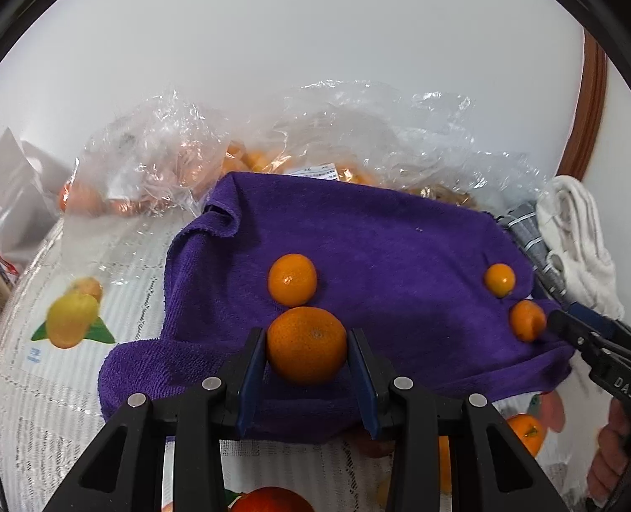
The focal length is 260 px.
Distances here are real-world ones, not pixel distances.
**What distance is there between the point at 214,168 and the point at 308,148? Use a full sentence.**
The real-world distance between the point at 214,168 and the point at 308,148 is approximately 10.2 cm.

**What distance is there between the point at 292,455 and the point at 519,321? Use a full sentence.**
The real-world distance between the point at 292,455 and the point at 519,321 is approximately 21.2 cm.

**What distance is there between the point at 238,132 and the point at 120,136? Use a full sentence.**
The real-world distance between the point at 238,132 and the point at 120,136 is approximately 13.5 cm.

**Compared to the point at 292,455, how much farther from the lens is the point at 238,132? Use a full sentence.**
The point at 238,132 is farther from the camera than the point at 292,455 by 16.0 cm.

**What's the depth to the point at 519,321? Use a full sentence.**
The scene depth at the point at 519,321 is 17.1 cm.

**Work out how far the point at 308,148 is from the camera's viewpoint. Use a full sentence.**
From where the picture was taken, the point at 308,148 is about 25.7 cm away.

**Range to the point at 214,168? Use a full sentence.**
From where the picture was taken, the point at 214,168 is about 21.4 cm away.

